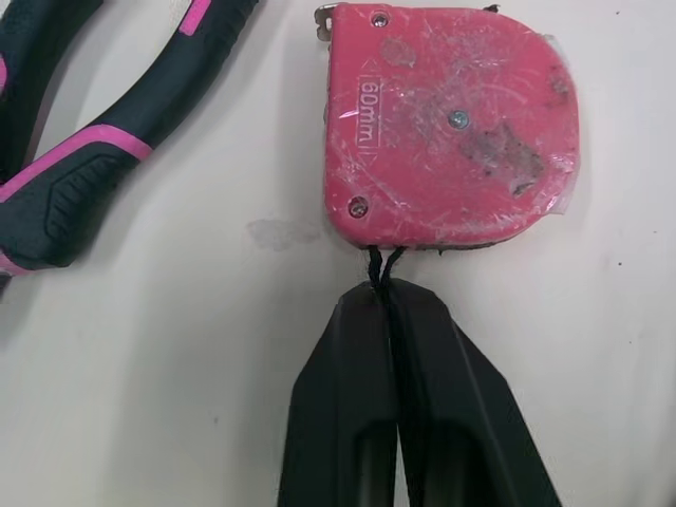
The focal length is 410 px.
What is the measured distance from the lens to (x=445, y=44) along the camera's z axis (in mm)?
96

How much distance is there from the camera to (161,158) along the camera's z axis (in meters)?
0.11

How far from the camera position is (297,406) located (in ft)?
0.21

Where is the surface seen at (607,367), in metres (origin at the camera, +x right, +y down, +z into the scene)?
(0.066, 0.028, 0.101)

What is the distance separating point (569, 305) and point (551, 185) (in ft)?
0.11

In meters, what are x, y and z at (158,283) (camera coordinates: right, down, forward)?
(-0.047, 0.007, 0.106)

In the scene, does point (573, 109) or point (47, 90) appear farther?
point (47, 90)

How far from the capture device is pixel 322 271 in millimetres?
105

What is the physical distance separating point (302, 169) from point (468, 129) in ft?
0.14

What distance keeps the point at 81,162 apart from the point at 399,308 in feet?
0.27

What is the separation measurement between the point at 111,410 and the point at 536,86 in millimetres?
129

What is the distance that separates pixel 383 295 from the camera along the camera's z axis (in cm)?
9.0

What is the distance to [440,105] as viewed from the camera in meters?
0.09

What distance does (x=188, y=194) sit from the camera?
0.360 ft

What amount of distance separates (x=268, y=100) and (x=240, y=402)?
80 mm

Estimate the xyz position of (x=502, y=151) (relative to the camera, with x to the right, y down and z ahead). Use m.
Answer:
(0.037, -0.023, 0.093)

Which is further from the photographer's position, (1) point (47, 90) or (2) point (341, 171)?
(1) point (47, 90)

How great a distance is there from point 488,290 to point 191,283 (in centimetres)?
7.5

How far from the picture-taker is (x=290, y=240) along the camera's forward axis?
0.350 feet

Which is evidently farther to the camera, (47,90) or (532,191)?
(47,90)

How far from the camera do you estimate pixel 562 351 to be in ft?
0.33
